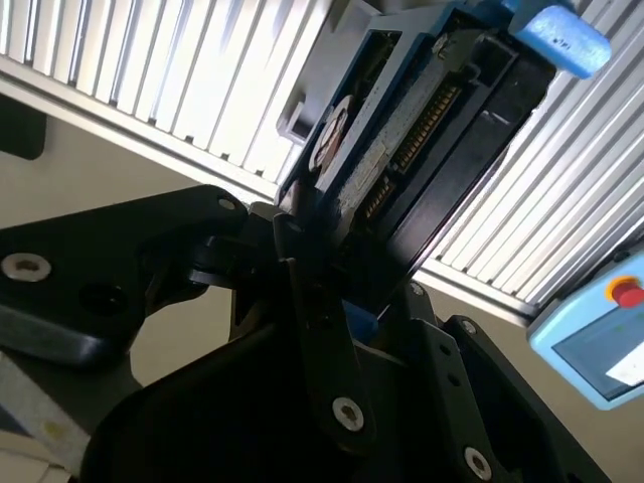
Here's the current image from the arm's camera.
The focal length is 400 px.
The range from the camera to the surface at (633,325) is 19.3 inches.
From where the picture was taken, the surface at (92,332) is about 2.5 inches away.
The direct distance between the surface at (92,332) and the surface at (633,325) works out to 24.0 inches.
In this image, the surface at (121,144) is behind the surface at (220,22) by roughly 2.4 inches.
The front-to-back separation from the surface at (399,215) back to the surface at (89,46) is 10.4 inches.
